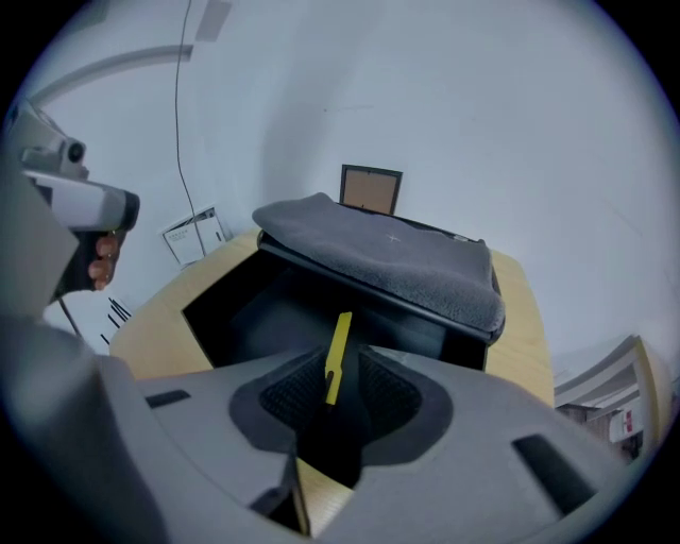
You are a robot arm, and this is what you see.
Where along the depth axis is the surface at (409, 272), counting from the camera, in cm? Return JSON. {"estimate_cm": 10.9}
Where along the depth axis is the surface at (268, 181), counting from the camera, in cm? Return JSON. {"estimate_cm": 51.6}
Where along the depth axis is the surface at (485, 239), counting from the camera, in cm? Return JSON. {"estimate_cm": 28.1}
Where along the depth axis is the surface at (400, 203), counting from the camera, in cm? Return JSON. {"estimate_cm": 34.5}
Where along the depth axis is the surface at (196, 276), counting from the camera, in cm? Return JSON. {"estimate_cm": 22.5}
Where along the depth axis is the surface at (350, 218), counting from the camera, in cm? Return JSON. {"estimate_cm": 19.0}
